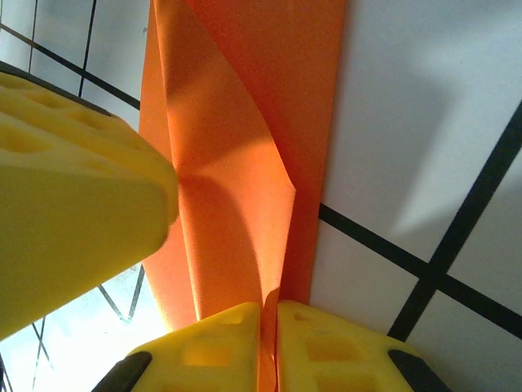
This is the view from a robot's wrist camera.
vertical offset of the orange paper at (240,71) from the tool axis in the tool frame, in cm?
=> Approximately 6.4 centimeters up.
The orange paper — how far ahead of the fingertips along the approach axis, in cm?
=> Roughly 3.5 centimeters.
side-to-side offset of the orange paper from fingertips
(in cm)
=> Just about 0.8 centimeters to the left.
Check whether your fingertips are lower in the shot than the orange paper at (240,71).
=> Yes.
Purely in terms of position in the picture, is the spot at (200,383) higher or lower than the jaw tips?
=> In the picture, the spot at (200,383) appears lower than the jaw tips.
